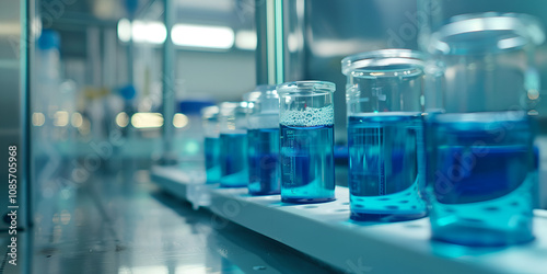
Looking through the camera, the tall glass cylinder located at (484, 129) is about 342 mm away.
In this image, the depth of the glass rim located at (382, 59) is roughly 422 mm.
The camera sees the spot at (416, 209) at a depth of 411 mm.
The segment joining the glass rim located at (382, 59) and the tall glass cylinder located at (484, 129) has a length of 101 mm.
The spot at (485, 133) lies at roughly 342 mm from the camera.
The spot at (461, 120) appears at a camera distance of 348 mm.
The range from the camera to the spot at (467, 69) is 375 mm.
